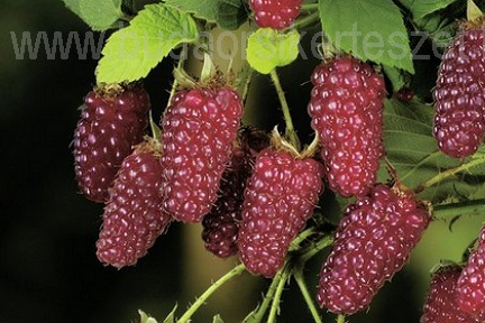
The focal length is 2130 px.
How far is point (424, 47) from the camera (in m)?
0.581
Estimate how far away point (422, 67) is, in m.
0.584
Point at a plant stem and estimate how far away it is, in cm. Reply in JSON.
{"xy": [285, 110], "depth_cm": 56.0}
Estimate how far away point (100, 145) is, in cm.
58.7
